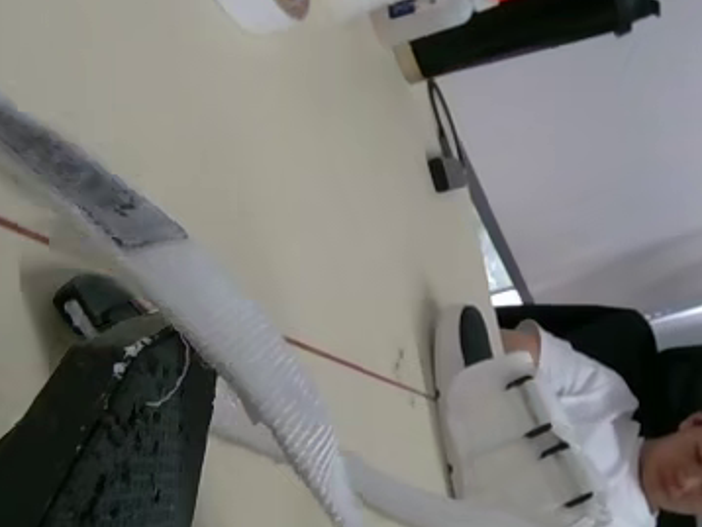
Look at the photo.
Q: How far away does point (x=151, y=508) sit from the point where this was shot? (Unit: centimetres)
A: I'd estimate 7.8 cm.
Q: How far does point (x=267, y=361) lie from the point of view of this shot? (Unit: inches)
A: The depth is 3.5 in.
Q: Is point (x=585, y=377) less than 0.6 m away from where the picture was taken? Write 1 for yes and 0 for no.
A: 0
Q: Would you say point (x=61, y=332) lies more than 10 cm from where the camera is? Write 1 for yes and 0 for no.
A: 1
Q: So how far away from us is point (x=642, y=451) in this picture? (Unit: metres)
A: Around 1.238 m.
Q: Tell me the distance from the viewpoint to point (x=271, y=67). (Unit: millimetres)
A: About 299 mm.
